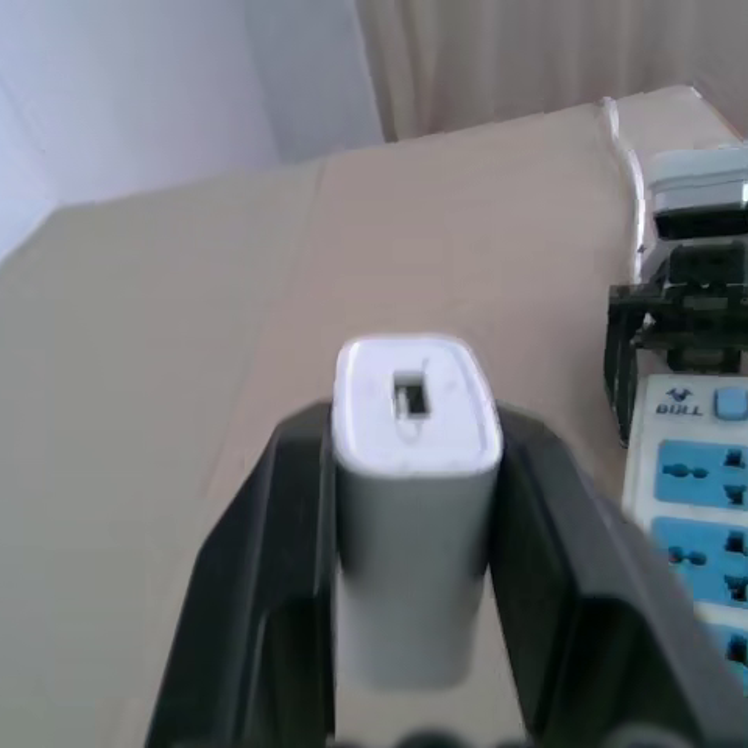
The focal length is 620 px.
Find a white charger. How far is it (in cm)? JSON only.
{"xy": [413, 497], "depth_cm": 7.6}
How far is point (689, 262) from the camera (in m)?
0.294
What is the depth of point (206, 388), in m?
0.444
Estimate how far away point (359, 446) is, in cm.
7.8
